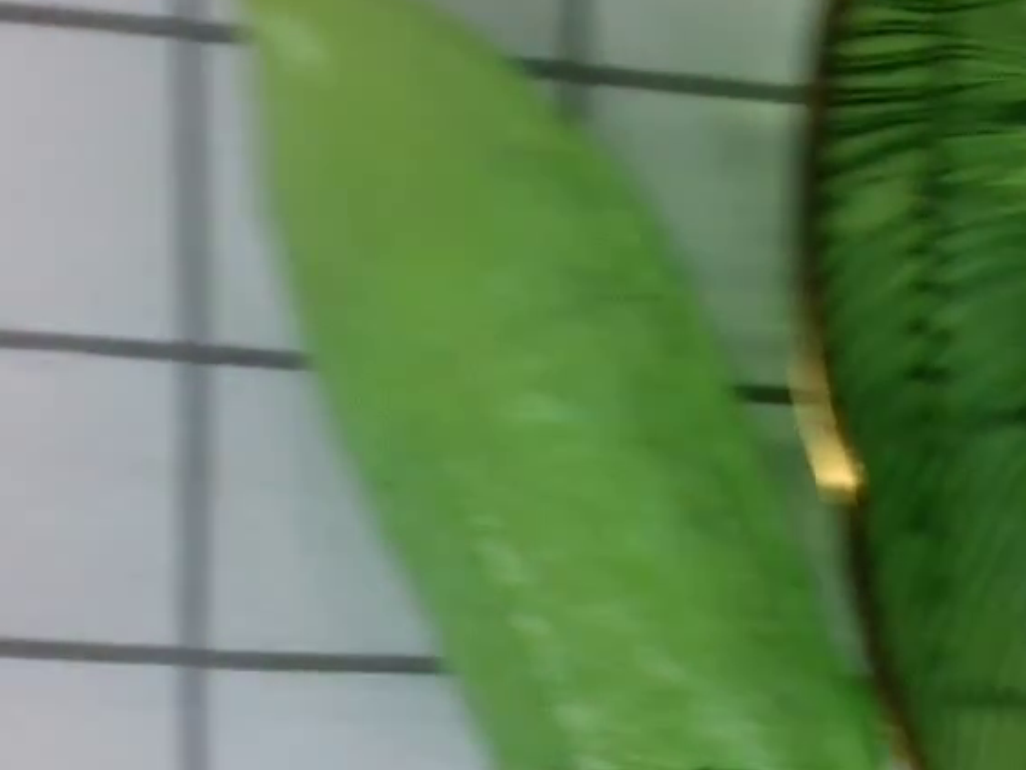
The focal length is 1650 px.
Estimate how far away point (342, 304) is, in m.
0.19
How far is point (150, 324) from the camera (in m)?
0.21
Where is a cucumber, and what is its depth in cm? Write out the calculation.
Position in the image: (522, 368)
Edge pixels: (372, 507), (717, 344)
Apparent size = sqrt((717 - 372)**2 + (507 - 344)**2) = 382 px
Real size ~ 4.7 cm
Depth = focal length * real size / apparent size = 1650 * 4.7 / 382 = 20.3 cm
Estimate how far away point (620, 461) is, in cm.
19.0
